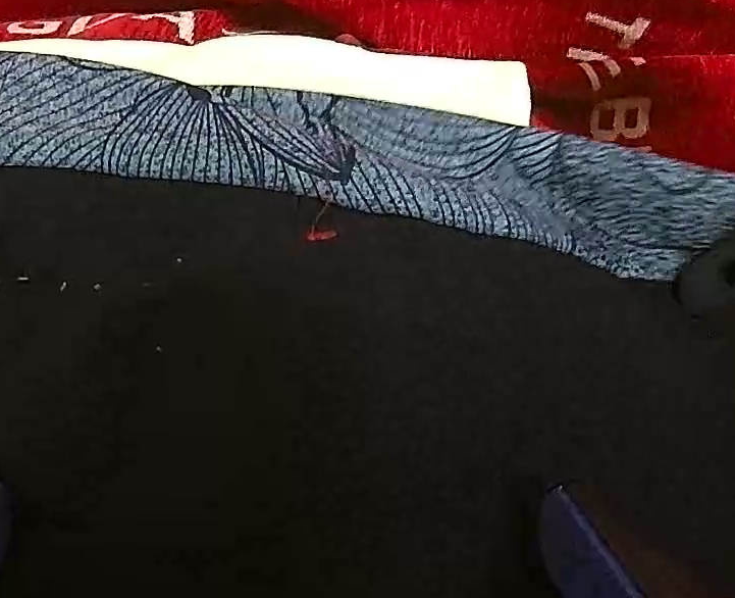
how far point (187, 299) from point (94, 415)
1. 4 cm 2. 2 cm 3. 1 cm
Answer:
1.
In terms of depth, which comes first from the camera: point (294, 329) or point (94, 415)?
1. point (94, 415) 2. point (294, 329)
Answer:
1.
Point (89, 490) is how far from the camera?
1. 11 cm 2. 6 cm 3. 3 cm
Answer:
1.
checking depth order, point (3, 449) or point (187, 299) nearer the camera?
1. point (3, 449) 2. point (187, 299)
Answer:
1.
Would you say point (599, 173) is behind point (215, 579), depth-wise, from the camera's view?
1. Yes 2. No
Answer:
1.
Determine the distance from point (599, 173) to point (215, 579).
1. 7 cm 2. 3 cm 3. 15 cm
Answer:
3.
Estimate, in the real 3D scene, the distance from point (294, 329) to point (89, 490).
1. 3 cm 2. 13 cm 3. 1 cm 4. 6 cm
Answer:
4.
